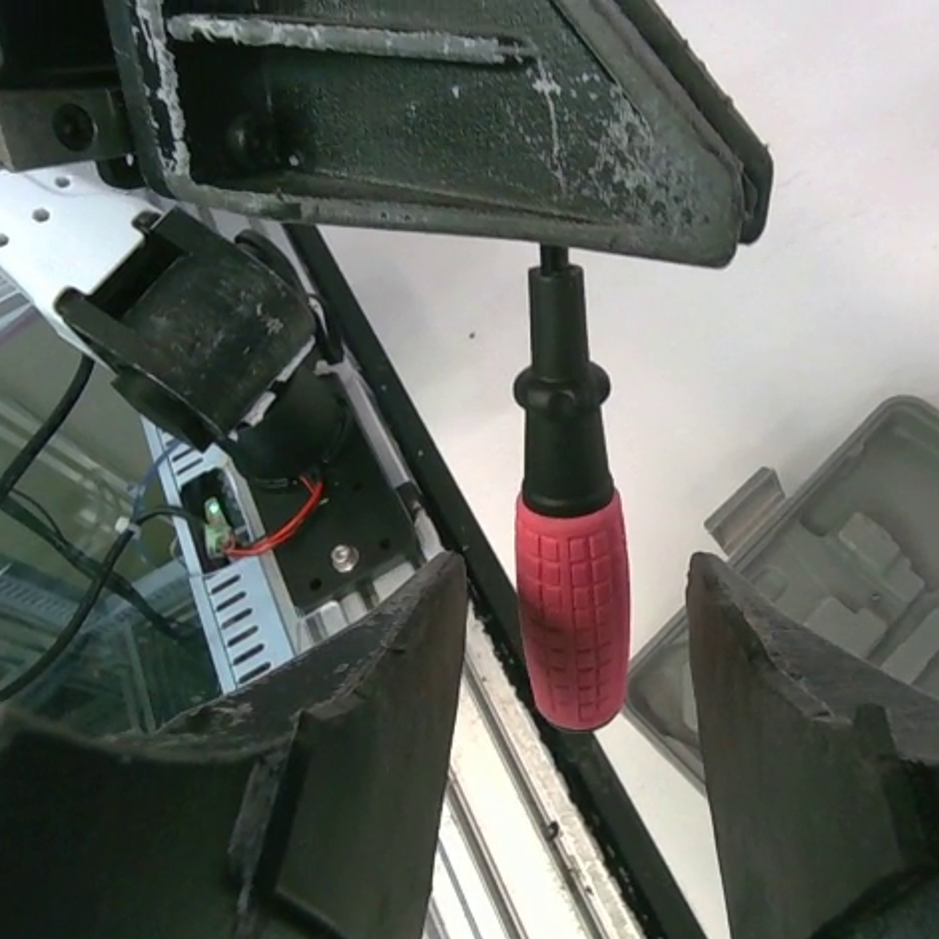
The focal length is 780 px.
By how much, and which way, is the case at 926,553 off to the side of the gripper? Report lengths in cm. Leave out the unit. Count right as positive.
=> 15.6
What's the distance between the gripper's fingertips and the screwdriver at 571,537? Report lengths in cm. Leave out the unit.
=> 1.9
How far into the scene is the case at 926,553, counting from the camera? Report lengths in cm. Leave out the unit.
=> 34.9
